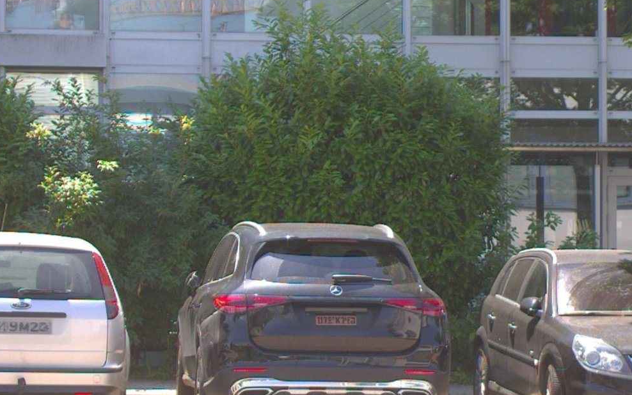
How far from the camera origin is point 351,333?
51.3 ft

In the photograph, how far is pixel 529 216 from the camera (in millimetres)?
26349

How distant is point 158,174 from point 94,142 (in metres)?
0.73

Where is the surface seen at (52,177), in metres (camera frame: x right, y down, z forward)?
(-2.58, -0.19, 21.50)

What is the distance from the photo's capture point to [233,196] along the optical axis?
72.8 ft

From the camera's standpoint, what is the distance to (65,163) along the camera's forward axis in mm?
22080

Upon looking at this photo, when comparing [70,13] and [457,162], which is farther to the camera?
[70,13]

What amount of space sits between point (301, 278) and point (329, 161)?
566 centimetres

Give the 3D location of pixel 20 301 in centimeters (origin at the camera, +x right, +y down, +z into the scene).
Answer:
(-212, 74, 1573)

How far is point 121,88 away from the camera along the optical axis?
2587 cm

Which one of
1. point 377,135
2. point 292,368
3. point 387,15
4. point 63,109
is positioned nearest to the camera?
point 292,368

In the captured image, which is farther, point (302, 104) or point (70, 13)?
point (70, 13)

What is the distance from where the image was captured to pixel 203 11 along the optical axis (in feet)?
98.2

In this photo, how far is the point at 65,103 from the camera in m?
25.8

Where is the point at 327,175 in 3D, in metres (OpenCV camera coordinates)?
(0.11, -0.22, 21.79)

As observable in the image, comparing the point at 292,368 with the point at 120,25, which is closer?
the point at 292,368

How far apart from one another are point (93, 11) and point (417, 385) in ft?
37.0

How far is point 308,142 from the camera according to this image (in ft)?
71.8

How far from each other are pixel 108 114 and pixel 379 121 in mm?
2707

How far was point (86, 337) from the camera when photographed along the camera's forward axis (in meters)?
15.8

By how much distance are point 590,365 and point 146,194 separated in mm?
7103

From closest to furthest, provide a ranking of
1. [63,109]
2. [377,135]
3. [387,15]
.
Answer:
1. [377,135]
2. [63,109]
3. [387,15]

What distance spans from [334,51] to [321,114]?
68 cm
